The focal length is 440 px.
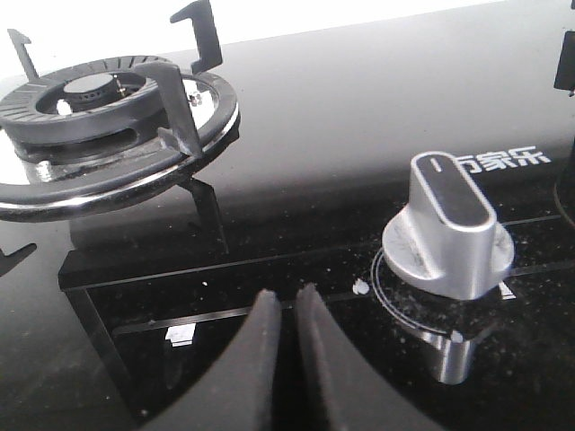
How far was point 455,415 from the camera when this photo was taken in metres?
0.122

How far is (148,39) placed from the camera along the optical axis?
54.8 centimetres

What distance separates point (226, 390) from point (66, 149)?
26.1 cm

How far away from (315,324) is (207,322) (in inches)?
3.33

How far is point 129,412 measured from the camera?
137 millimetres

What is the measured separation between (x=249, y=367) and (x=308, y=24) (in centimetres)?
56.4

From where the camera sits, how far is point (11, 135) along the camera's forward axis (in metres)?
0.298

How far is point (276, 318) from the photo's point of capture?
0.096 m

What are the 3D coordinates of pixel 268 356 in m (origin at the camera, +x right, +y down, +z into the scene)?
(-0.004, 0.029, 0.081)

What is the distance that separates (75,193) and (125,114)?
63mm

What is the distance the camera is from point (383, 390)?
2.82 inches

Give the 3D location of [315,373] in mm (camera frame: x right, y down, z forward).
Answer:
(5, 30, 76)

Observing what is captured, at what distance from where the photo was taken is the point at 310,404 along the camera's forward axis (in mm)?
79

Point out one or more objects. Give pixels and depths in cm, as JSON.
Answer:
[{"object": "bare burner", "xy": [91, 108], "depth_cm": 30.6}, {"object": "silver knob", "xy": [446, 235], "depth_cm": 12.9}]

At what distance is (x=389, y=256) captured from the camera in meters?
0.151

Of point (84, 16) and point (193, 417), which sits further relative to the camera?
point (84, 16)

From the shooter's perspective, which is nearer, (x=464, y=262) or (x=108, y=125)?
(x=464, y=262)

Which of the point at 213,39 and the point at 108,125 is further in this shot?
the point at 213,39
